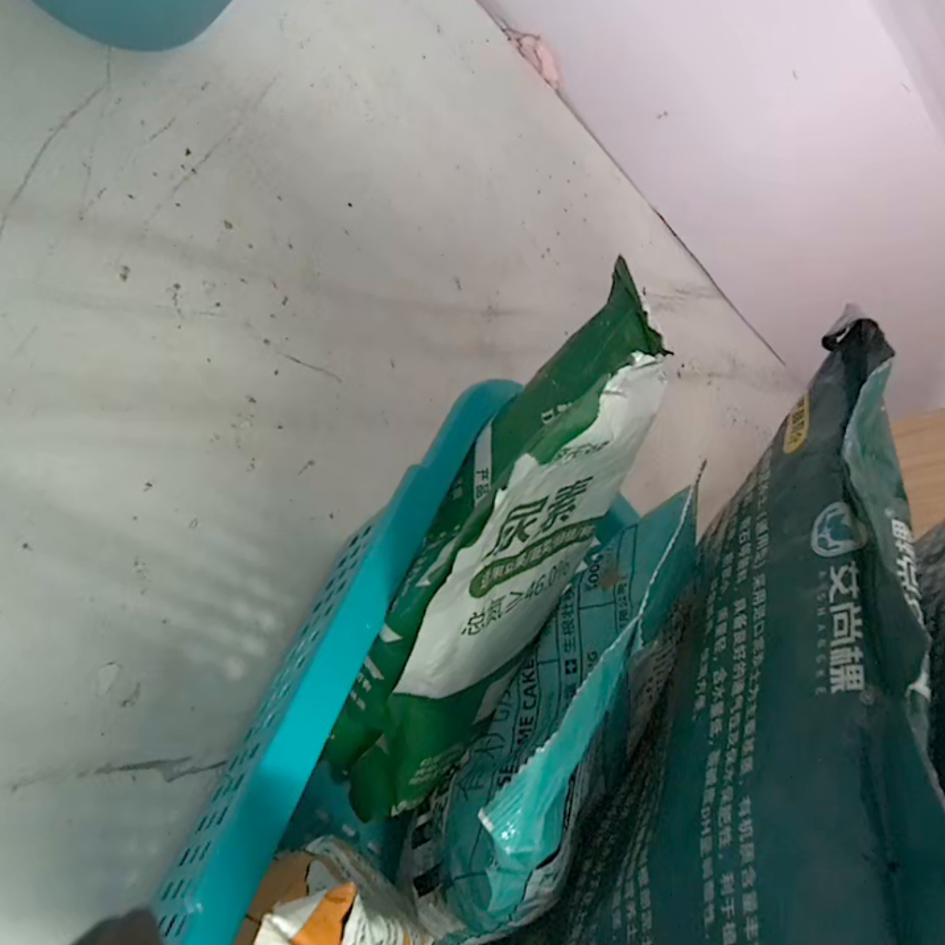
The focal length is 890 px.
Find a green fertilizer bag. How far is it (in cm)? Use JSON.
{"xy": [552, 459], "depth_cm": 24.3}
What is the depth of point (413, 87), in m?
0.484
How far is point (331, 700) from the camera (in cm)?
25.9
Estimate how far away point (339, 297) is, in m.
0.420
